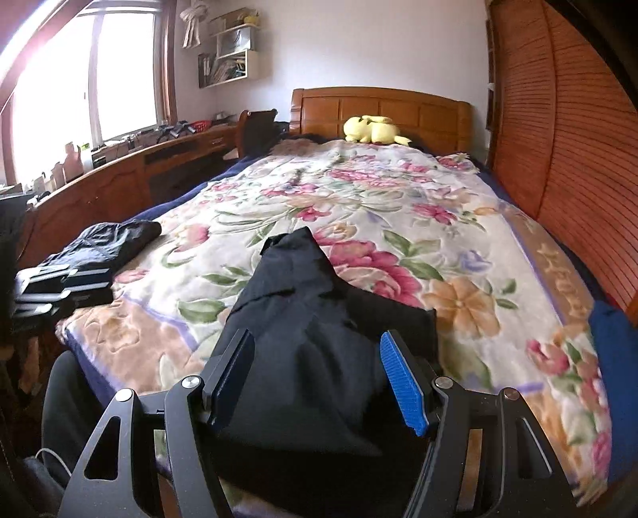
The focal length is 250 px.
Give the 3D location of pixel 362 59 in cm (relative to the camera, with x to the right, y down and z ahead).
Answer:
(31.3, -146.5, 132.6)

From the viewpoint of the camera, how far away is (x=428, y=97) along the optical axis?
1.30m

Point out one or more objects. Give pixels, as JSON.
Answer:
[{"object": "plush floral blanket", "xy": [399, 207]}]

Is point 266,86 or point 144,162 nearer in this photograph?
point 144,162

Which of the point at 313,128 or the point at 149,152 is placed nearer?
the point at 149,152

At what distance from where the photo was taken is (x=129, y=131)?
3.779 ft

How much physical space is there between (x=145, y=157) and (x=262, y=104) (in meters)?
1.11

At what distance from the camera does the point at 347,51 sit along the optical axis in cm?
131.7

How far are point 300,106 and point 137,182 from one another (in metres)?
1.22

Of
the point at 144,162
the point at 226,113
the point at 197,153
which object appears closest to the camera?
the point at 144,162

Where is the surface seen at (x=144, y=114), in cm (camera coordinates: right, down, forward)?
(-120.5, -106.2, 121.0)

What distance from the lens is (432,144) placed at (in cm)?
140.9

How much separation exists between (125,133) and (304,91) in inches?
50.95

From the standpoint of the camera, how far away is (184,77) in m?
1.33

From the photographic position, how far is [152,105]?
1237 millimetres

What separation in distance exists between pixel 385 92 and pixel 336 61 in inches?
17.43

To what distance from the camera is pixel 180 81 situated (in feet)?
4.32

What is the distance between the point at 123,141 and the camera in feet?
3.36
